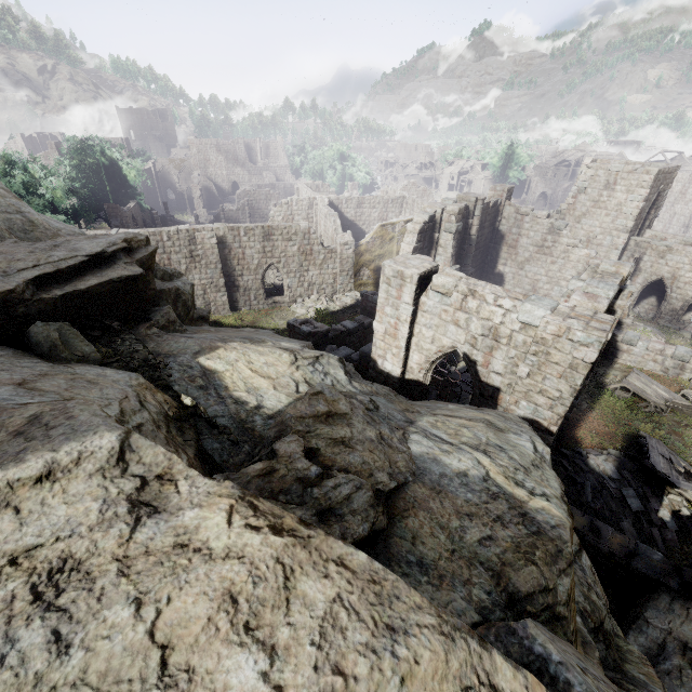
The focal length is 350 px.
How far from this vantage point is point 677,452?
46.2 ft

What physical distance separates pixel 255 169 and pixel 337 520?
8563 centimetres

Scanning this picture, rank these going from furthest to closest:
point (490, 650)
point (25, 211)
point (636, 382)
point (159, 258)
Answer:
point (159, 258) → point (636, 382) → point (25, 211) → point (490, 650)

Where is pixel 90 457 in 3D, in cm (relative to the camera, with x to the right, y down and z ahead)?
(-157, 69, 213)

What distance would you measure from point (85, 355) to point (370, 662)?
6.38m

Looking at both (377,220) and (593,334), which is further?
(377,220)

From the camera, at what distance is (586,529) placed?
998cm

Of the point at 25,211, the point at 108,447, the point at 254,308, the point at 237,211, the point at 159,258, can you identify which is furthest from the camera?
the point at 237,211

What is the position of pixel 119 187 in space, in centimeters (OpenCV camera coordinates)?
(-2709, -1894, 4138)

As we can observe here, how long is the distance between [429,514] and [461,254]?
22211 mm

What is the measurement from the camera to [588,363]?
772 cm

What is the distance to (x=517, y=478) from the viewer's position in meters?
4.73

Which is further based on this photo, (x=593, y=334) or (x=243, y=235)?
(x=243, y=235)

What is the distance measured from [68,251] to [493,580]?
9.65 m

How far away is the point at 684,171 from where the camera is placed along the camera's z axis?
7350 cm

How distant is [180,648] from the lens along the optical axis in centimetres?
147

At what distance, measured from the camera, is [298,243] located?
25953 millimetres

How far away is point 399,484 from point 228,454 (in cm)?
239

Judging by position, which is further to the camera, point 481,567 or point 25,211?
point 25,211

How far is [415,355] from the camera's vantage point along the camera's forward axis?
11.4m

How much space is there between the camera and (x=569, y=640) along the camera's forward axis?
11.5 feet

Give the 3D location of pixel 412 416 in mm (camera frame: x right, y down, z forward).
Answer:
(1161, 1236, 6039)

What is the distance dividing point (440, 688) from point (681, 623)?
1107cm
